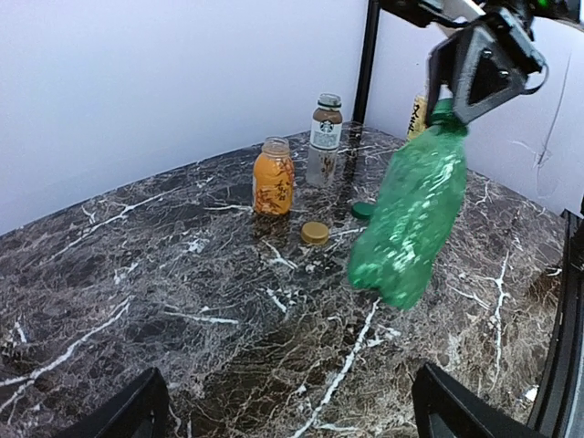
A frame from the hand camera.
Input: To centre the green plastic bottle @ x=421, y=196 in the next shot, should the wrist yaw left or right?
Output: Right.
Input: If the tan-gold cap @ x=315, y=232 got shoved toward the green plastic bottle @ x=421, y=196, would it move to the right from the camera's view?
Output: Yes.
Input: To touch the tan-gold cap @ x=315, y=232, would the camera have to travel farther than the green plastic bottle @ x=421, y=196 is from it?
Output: Yes.
